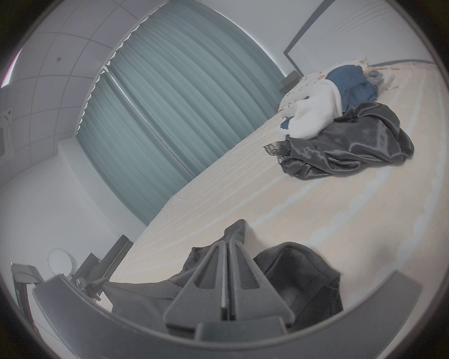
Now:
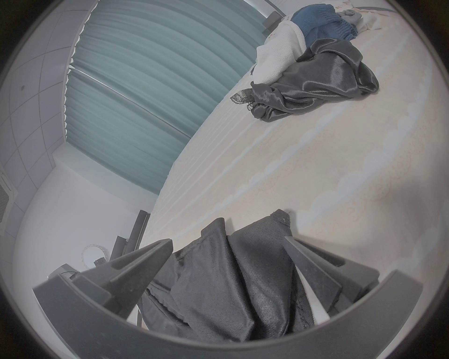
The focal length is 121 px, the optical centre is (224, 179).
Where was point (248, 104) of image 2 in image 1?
[279, 157]
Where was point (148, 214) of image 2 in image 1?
[130, 241]
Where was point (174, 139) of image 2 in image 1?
[177, 173]
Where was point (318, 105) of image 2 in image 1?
[362, 168]
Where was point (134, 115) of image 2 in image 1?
[146, 139]
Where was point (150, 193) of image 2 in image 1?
[138, 221]
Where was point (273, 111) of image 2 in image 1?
[312, 170]
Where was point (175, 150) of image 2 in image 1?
[175, 184]
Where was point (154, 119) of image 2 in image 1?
[164, 149]
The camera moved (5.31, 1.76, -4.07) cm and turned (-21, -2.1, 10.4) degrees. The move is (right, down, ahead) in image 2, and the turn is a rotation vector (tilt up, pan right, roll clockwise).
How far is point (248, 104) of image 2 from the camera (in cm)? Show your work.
In image 1: (279, 157)
Lens distortion: too large to triangulate
Estimated depth ~ 23.6 cm
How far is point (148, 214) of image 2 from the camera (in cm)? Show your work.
In image 1: (130, 241)
Lens distortion: too large to triangulate
Estimated depth ~ 214.6 cm
